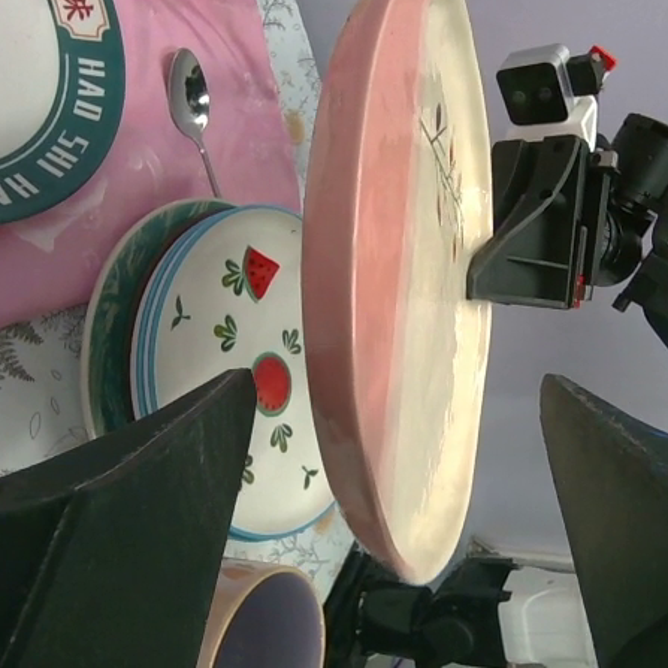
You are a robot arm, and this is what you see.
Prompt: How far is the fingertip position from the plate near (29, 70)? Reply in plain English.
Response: The distance separating the plate near (29, 70) from the fingertips is 26.0 cm.

